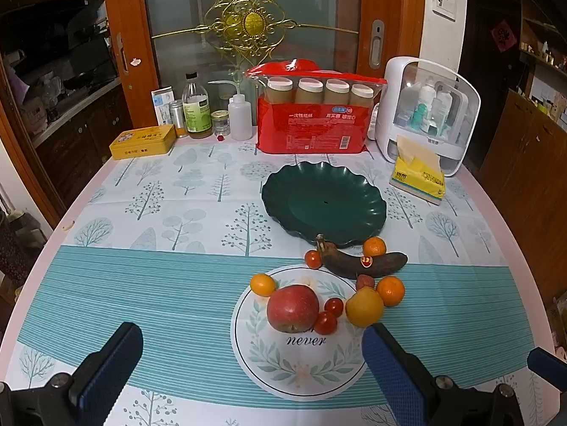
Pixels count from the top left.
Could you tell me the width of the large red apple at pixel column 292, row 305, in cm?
Roughly 6.4 cm.
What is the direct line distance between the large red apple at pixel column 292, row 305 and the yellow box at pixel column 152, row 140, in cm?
About 57.5 cm apart.
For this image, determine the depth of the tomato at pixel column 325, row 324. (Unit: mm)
Maybe 310 mm.
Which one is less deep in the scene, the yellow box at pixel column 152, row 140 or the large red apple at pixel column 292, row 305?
The large red apple is the nearer one.
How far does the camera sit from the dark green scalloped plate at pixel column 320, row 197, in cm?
Roughly 49.3 cm.
